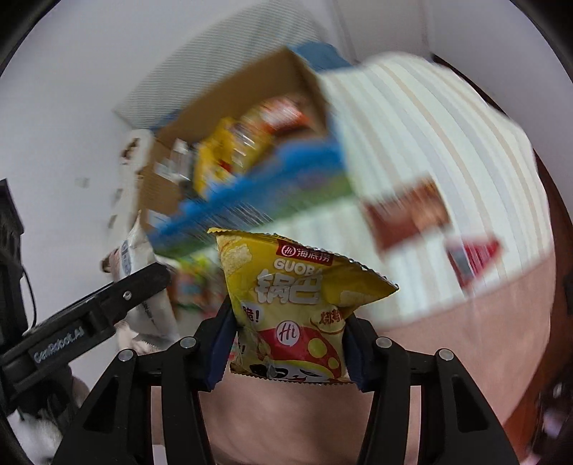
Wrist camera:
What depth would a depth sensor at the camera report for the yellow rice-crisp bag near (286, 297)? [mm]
From where the picture was taken, the yellow rice-crisp bag near (286, 297) is about 92 millimetres away.

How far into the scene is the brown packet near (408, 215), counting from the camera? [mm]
The distance from the camera to the brown packet near (408, 215) comes out to 203 millimetres.

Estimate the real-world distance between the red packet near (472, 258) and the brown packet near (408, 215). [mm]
The real-world distance between the red packet near (472, 258) and the brown packet near (408, 215) is approximately 84 millimetres.

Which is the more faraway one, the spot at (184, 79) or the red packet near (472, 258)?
Measured from the camera, the farther of the spot at (184, 79) and the red packet near (472, 258) is the spot at (184, 79).

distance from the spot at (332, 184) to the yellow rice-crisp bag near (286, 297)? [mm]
The 3D distance between the spot at (332, 184) and the yellow rice-crisp bag near (286, 297) comes to 158 millimetres.

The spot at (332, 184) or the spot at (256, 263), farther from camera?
Between the spot at (332, 184) and the spot at (256, 263), the object deeper in the scene is the spot at (332, 184).

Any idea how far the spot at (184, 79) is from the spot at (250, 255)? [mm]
The distance separating the spot at (184, 79) and the spot at (250, 255) is roughly 1649 millimetres.

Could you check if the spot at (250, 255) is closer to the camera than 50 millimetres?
no

